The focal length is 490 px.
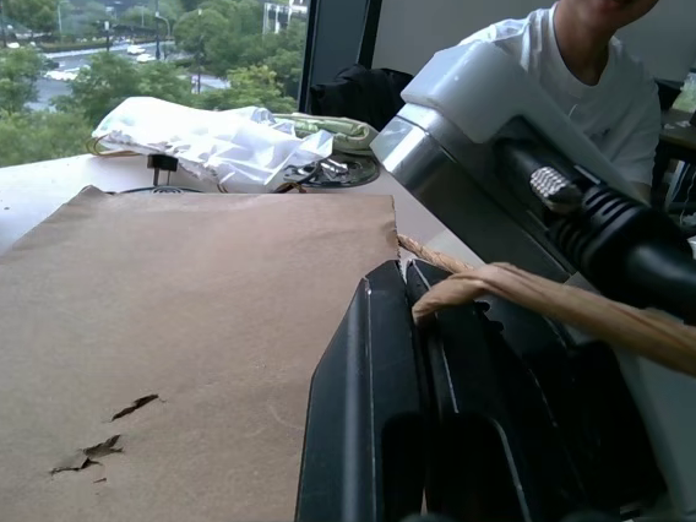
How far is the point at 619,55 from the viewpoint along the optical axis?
85.0 cm

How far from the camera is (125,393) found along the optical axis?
0.114 m

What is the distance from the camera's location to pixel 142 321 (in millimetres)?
136

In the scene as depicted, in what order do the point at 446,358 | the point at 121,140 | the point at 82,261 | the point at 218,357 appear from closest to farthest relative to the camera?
1. the point at 446,358
2. the point at 218,357
3. the point at 82,261
4. the point at 121,140

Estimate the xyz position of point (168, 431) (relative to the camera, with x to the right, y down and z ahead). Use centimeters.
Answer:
(-3.9, 3.7, 10.6)

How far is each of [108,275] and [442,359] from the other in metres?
0.128

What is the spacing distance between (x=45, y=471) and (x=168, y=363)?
0.033 m

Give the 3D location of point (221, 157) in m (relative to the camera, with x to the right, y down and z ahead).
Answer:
(-0.138, -0.113, 0.527)

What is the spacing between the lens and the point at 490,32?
33.73 inches

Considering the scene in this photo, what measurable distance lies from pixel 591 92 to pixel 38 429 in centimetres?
97.5

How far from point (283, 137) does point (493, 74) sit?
505mm

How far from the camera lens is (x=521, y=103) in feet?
0.272

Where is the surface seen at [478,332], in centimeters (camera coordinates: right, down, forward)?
(1.8, 1.0, 6.7)

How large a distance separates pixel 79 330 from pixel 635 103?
3.299ft

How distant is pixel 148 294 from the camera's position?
0.146m

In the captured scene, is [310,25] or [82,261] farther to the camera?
[310,25]

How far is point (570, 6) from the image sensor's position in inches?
31.92

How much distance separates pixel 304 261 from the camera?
155 millimetres

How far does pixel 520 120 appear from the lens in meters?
0.083

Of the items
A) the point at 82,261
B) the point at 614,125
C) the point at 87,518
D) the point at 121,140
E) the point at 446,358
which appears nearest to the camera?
the point at 446,358

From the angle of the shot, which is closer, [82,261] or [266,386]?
[266,386]

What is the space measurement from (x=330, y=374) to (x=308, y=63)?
42.63 inches

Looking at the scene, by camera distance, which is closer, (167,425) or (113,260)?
(167,425)
